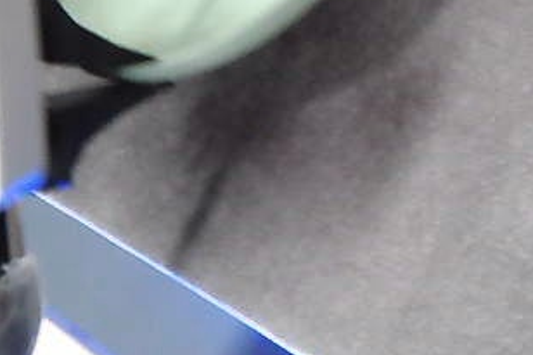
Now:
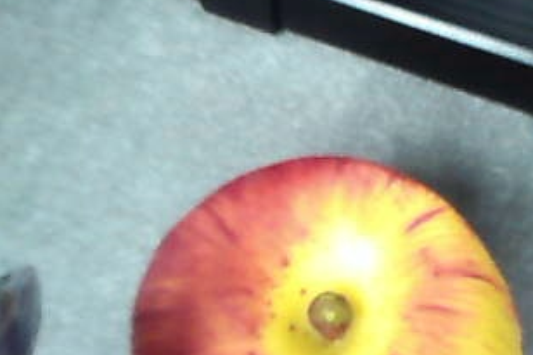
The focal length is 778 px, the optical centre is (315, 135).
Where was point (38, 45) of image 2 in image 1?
out of view
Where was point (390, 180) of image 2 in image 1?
out of view
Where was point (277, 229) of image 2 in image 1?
out of view
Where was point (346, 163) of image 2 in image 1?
out of view
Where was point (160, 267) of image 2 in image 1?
out of view
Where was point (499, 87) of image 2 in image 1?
out of view
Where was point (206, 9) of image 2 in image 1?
out of view
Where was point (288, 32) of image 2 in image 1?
out of view
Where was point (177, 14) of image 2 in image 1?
out of view
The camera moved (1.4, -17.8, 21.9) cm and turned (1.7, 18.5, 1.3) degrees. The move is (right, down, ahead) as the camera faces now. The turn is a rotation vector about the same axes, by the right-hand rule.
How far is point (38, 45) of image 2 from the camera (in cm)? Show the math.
Match in image 1: out of view, so can't triangulate
Estimated depth: about 22.6 cm
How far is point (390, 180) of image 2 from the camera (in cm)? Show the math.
Match in image 1: out of view, so can't triangulate
Estimated depth: about 13.6 cm
